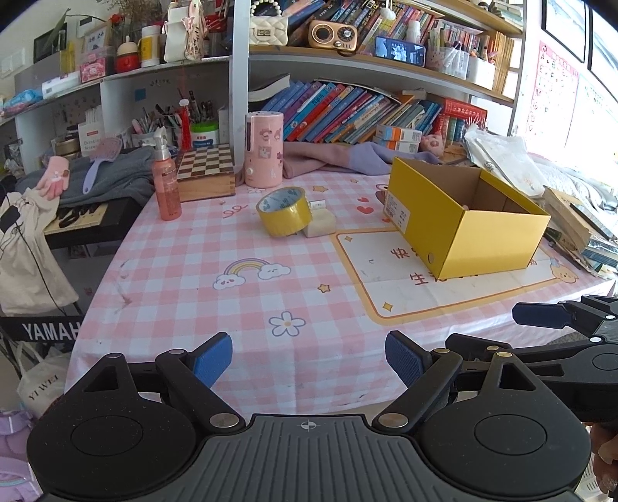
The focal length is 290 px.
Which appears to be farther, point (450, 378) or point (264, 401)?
point (264, 401)

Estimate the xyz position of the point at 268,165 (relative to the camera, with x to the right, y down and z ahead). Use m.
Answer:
(-0.089, -0.216, 0.583)

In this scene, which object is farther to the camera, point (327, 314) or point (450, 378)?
point (327, 314)

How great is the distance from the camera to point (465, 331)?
341 mm

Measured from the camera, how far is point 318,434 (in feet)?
0.182

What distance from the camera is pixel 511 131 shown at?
0.785m

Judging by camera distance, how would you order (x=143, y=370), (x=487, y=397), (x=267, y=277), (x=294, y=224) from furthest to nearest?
(x=294, y=224), (x=267, y=277), (x=143, y=370), (x=487, y=397)

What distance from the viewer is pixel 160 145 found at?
0.407 meters

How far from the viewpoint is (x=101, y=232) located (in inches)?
18.01

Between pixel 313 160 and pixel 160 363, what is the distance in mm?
694

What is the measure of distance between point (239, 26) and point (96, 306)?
0.677 meters

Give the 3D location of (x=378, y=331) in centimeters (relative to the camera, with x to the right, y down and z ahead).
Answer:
(7.8, 7.4, 32.0)

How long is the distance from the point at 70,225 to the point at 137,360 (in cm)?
39.6

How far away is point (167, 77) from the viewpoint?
757mm

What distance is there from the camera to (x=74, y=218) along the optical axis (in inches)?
17.84

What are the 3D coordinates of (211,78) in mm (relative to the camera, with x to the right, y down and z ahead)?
(-339, -643, 793)

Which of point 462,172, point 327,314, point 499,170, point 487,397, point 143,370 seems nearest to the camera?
point 487,397

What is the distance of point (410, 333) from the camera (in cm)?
32.2

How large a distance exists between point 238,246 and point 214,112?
66.6 cm

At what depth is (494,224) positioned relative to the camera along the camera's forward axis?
0.352 m

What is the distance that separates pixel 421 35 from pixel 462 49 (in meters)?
0.134

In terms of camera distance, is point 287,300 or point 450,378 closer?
point 450,378

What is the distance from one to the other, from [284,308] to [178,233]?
0.248 metres
